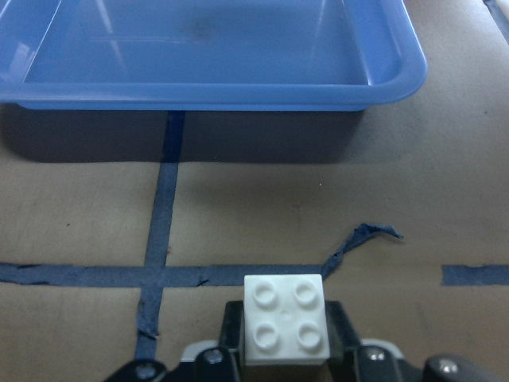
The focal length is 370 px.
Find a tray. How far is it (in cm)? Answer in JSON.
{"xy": [157, 55], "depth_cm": 24.8}
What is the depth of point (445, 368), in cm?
10.3
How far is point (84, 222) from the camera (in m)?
0.18
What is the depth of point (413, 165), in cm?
20.8
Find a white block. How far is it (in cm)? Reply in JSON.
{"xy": [285, 320], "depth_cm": 14.0}
